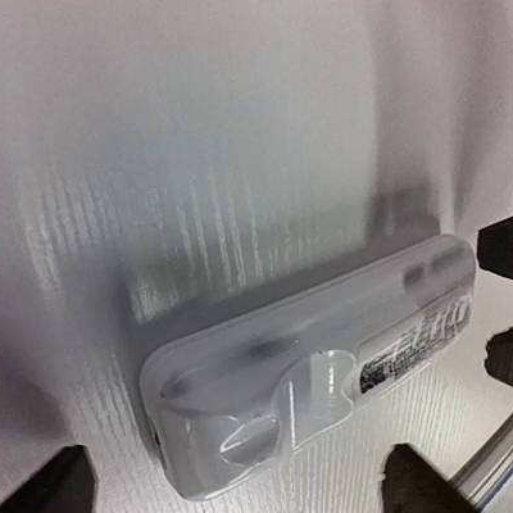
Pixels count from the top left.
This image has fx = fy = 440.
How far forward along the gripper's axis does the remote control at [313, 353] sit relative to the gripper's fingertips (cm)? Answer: Close to 2.6 cm.
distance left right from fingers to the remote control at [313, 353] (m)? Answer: Should be 0.020 m right.
